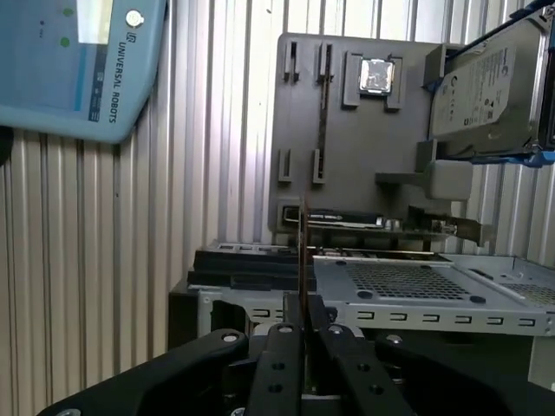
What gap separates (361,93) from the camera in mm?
358

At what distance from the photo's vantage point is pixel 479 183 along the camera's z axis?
15.42 inches

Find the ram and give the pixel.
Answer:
[303, 251]

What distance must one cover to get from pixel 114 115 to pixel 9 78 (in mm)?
107

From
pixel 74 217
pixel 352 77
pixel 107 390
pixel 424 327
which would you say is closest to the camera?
pixel 107 390

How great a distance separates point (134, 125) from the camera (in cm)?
37.0

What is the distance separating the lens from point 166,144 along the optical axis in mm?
373

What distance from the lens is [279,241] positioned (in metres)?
0.390

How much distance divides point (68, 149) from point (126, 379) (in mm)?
363

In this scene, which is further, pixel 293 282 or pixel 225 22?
pixel 225 22

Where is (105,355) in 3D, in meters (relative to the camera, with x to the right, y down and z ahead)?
(-0.204, 0.170, 0.401)

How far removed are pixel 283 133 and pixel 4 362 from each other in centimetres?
42.1

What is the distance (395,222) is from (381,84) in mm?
147

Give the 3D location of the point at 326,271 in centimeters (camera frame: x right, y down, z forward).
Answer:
(4.2, 5.1, 29.6)

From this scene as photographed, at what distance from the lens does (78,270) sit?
388mm

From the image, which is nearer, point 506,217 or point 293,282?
point 293,282

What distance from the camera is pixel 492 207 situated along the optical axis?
0.395 meters

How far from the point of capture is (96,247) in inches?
15.15
